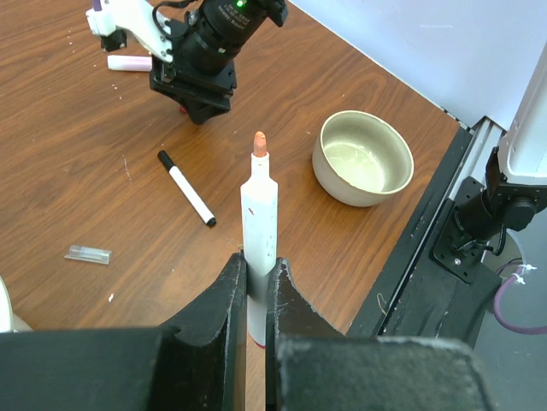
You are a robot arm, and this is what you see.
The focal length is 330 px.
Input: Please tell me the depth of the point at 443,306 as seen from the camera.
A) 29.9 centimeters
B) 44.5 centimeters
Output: B)
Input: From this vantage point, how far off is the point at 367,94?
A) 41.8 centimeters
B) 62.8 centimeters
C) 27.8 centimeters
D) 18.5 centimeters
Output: B)
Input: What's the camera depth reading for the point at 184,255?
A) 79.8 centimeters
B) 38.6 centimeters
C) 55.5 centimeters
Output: B)
